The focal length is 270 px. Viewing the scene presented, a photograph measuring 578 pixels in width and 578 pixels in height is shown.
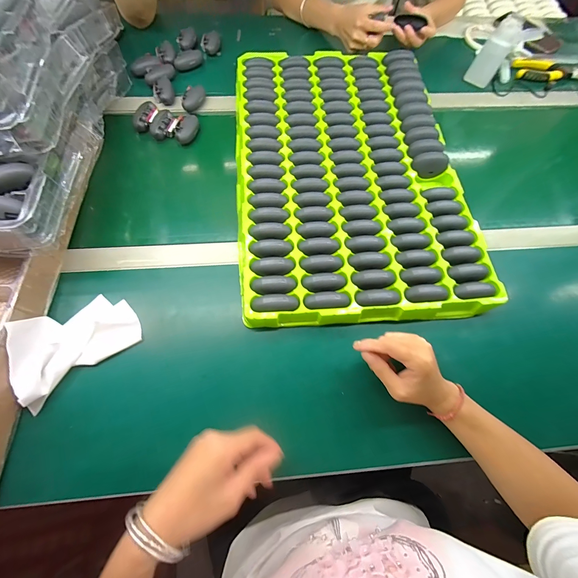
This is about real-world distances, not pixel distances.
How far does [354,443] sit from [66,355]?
406 mm

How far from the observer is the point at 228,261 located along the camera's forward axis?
0.437m

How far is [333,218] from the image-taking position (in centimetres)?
44.8

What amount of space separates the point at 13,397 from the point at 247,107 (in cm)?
57.8

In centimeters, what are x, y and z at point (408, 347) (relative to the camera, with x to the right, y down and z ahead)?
(14.1, 6.9, 31.7)

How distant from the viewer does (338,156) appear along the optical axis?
0.499 meters

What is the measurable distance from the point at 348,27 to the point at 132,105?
1.574 ft

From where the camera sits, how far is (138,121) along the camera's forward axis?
50.7cm

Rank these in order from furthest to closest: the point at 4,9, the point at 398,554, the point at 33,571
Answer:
the point at 33,571, the point at 4,9, the point at 398,554

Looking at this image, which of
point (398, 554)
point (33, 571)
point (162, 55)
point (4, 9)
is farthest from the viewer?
point (33, 571)

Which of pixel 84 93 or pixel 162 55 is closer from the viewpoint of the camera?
pixel 84 93

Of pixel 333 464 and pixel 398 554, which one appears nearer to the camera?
pixel 398 554

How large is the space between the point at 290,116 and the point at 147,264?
38.6cm

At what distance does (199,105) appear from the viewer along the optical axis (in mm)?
541

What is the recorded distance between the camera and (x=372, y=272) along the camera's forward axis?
1.334 feet

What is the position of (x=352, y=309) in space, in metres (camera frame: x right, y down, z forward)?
(0.091, 0.030, 0.389)

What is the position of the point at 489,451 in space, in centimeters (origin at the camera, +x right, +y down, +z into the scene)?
(24.2, 19.5, 32.5)

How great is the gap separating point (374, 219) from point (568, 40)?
0.874 metres

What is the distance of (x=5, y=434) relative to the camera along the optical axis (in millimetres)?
326

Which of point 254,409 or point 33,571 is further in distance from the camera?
point 33,571

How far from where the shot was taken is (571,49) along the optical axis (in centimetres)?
72.1

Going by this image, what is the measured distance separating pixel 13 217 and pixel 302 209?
369 mm

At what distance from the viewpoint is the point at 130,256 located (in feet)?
1.400
